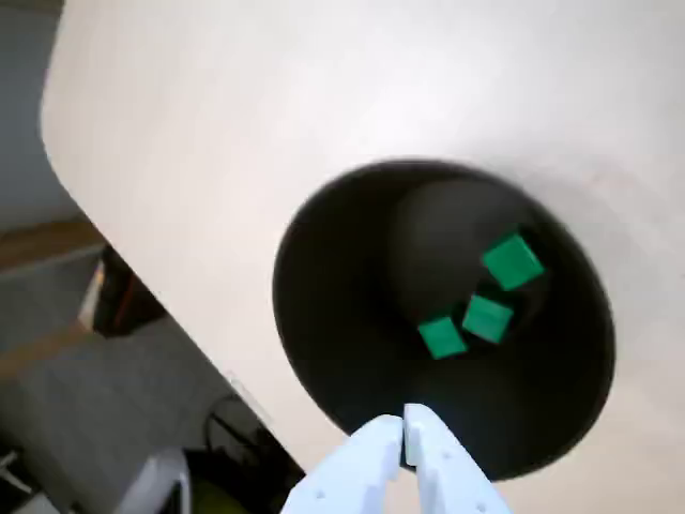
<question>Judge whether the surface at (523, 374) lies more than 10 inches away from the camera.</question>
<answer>No</answer>
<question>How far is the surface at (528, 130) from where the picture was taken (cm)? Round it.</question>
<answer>18</answer>
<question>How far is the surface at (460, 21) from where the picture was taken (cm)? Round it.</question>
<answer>18</answer>
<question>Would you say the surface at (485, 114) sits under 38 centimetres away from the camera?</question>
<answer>Yes</answer>
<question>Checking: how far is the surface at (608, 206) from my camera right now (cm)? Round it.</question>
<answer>17</answer>
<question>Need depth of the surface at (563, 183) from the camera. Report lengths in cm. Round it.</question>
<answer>18</answer>
